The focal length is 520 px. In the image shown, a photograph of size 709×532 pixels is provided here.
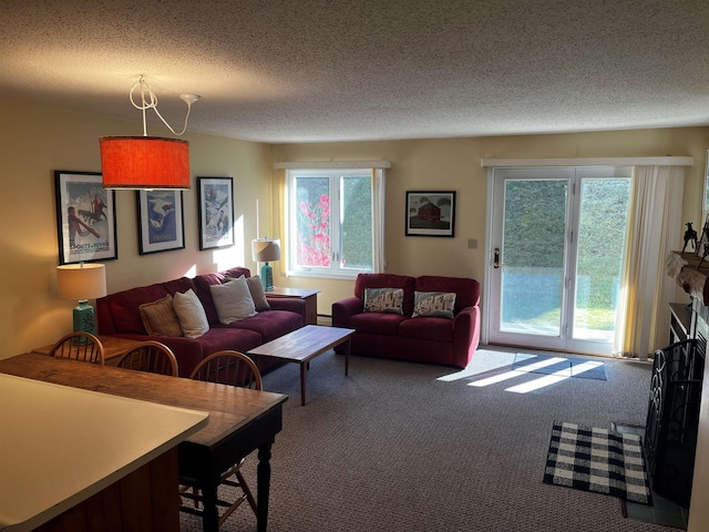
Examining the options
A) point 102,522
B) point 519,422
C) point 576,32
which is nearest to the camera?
point 102,522

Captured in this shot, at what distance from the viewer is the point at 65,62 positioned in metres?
2.59

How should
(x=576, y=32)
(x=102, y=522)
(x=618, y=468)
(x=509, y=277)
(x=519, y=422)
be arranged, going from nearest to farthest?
(x=102, y=522)
(x=576, y=32)
(x=618, y=468)
(x=519, y=422)
(x=509, y=277)

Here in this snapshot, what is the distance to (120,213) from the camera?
4.67 m

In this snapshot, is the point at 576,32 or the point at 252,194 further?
the point at 252,194

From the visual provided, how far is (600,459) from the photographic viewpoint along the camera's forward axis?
344 cm

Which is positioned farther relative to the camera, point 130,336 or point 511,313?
point 511,313

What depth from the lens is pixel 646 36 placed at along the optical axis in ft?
7.10

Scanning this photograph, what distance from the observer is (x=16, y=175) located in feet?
12.3

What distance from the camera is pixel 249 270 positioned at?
6238mm

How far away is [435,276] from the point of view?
604 centimetres

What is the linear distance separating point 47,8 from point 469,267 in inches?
195

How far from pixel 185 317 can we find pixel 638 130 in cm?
469

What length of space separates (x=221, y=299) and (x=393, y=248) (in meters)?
2.26

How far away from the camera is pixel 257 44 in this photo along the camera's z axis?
2297mm

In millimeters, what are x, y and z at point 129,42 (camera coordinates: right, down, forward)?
(-971, -962, 2252)

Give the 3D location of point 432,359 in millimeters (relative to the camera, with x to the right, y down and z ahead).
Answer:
(792, 950, 5305)

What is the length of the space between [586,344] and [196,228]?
14.4 ft

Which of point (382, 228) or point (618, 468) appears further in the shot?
point (382, 228)

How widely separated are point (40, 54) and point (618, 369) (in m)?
5.29

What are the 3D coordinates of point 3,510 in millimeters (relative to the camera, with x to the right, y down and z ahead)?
(-838, 584, 1249)

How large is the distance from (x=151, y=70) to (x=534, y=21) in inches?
75.3

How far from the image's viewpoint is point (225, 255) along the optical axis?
612 centimetres
